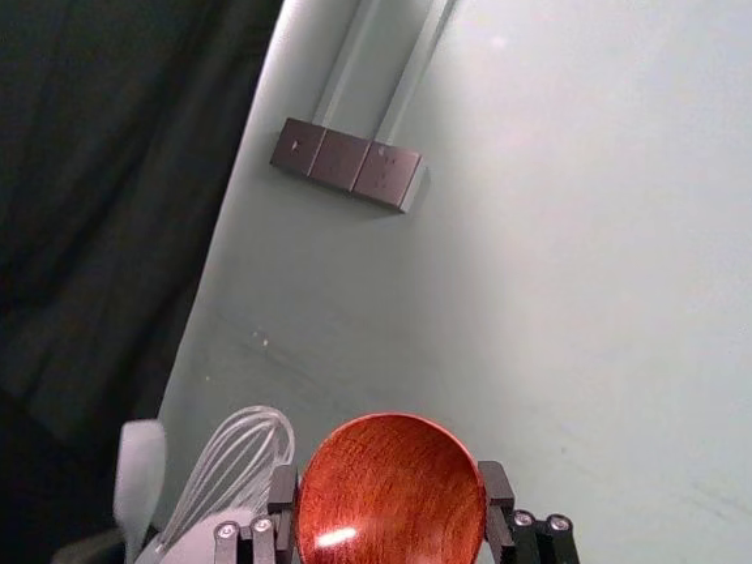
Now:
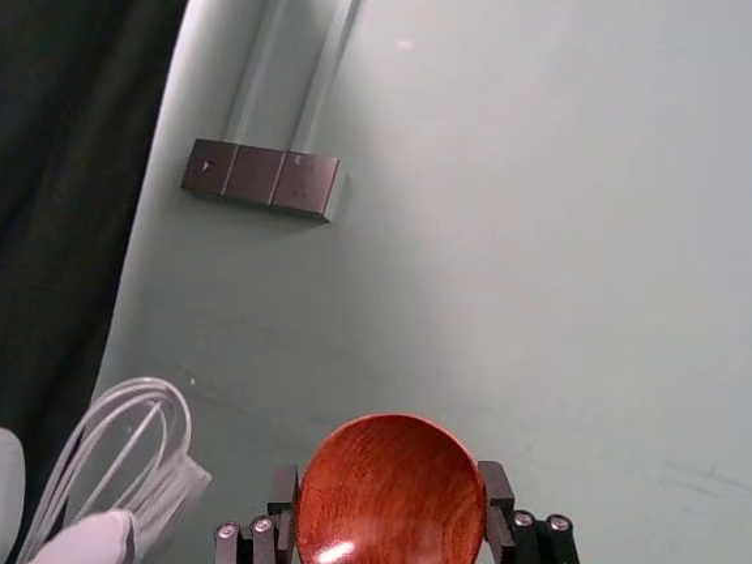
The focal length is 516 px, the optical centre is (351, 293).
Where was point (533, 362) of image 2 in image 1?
[580, 373]
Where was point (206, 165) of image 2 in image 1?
[295, 144]
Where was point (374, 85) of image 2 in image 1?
[462, 83]
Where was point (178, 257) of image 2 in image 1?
[261, 228]
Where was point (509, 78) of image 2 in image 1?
[600, 91]
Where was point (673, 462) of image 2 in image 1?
[700, 486]
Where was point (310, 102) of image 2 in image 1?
[398, 93]
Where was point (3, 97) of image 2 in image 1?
[123, 76]
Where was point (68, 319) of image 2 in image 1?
[164, 276]
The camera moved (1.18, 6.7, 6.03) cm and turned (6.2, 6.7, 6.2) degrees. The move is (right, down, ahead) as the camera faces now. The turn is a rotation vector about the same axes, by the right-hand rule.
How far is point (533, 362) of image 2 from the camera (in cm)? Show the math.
In image 1: (580, 373)
Lens distortion: small
With the camera's turn undone = (580, 373) rotated by (-6.2, -6.7, -6.2) degrees = (525, 405)
Parallax in y = 405 - 362 = 43 px
Pixels from centre = 405 - 293 = 112 px
Depth = (focal length * move down - pixels from centre * move ahead) / parallax = (516 * 6.7 - 112 * 6.03) / 43 = (3457.2 - 675.36) / 43 = 2781.84 / 43 = 64.7 cm
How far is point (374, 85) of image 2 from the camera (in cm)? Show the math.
In image 1: (462, 83)
Lens distortion: small
With the camera's turn undone = (462, 83) rotated by (-6.2, -6.7, -6.2) degrees = (378, 141)
Parallax in y = 141 - 85 = 56 px
Pixels from centre = 141 - 293 = -152 px
Depth = (focal length * move down - pixels from centre * move ahead) / parallax = (516 * 6.7 - (-152) * 6.03) / 56 = (3457.2 - (-916.56)) / 56 = 4373.76 / 56 = 78.1 cm
